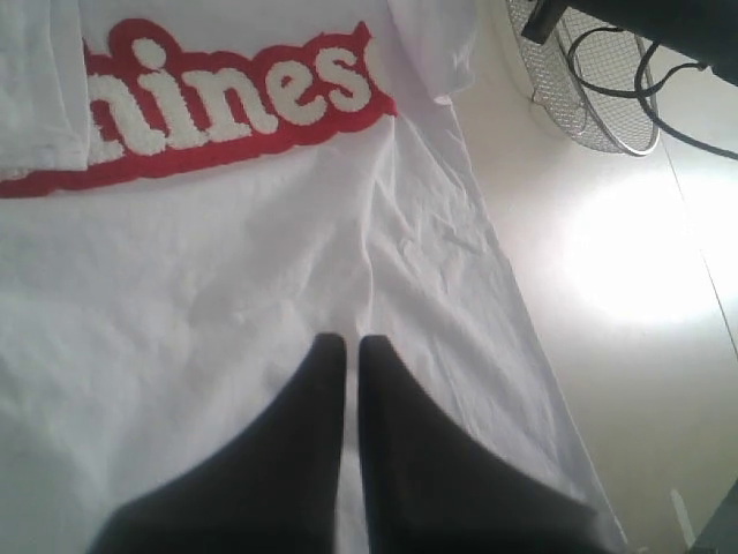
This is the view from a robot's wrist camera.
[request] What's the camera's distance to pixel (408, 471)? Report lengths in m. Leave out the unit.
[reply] 0.072
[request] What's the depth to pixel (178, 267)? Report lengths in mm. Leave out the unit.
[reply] 281
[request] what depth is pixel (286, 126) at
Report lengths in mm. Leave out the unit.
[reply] 347
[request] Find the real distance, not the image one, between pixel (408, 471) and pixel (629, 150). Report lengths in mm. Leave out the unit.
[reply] 552
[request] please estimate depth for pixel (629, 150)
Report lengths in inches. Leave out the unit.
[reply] 21.7
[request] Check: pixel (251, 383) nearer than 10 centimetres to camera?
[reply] No.
